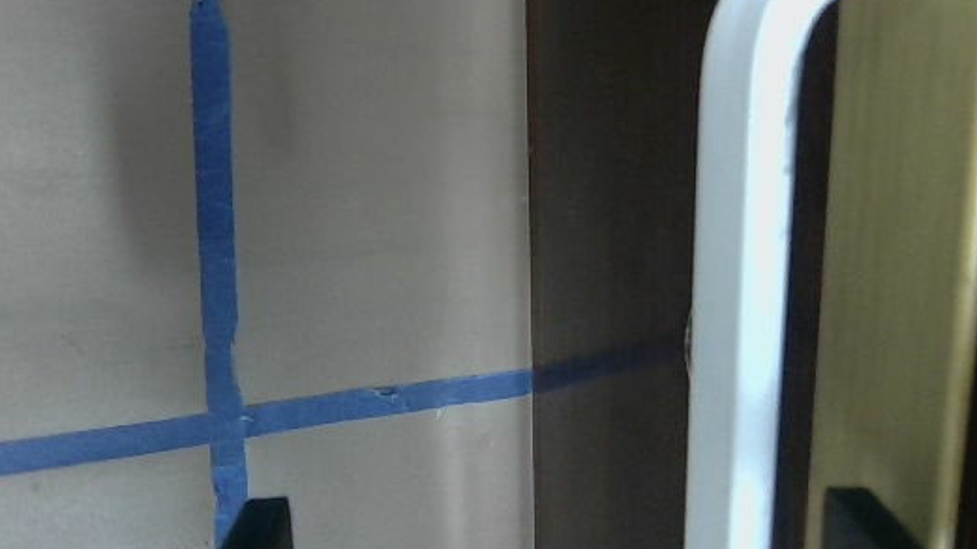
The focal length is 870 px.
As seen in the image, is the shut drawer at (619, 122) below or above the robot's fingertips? Above.
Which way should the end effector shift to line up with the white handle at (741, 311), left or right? Right.
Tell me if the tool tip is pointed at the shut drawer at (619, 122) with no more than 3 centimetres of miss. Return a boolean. False
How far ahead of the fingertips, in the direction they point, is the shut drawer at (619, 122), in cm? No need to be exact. 6 centimetres.
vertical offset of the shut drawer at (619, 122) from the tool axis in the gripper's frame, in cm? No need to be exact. 7 centimetres up.
